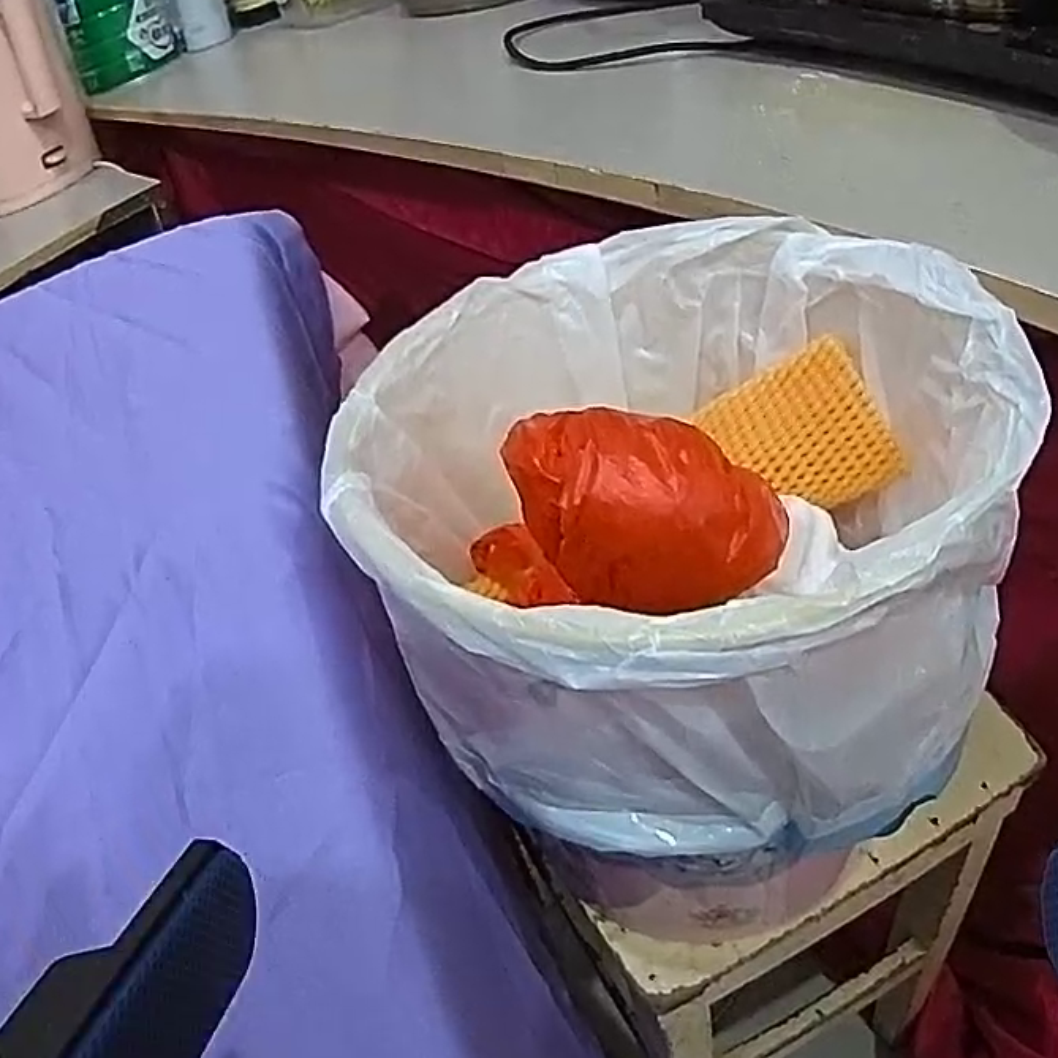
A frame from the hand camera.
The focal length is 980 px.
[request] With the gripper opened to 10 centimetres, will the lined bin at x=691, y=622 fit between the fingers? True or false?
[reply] False.
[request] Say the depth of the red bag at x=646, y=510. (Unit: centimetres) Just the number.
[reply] 30.9
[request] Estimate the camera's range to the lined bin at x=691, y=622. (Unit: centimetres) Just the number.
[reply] 26.6
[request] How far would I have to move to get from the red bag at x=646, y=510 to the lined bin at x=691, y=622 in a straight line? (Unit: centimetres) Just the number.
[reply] 5.6
